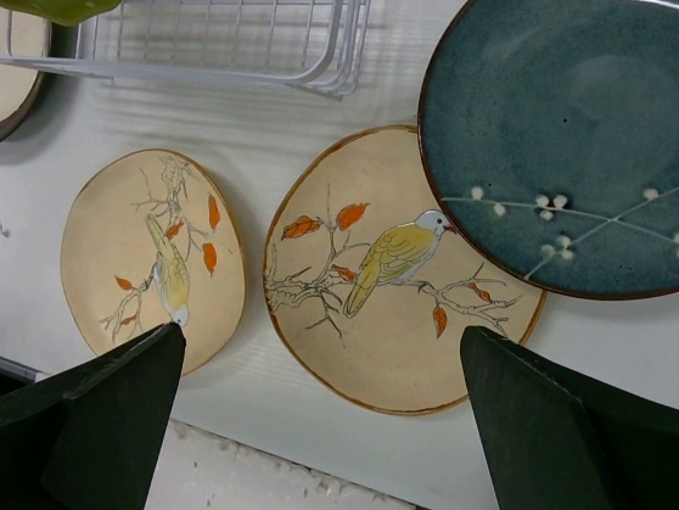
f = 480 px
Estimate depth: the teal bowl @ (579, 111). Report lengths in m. I'd say 0.296 m.
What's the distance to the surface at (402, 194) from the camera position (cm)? The surface at (402, 194) sits about 34.8 cm away.
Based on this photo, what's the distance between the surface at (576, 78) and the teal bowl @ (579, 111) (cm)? Looks like 2.0 cm.
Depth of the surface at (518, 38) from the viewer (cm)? It's roughly 29.8 cm from the lens.
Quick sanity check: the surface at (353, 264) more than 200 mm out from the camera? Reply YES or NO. YES
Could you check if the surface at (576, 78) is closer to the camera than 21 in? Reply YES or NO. YES
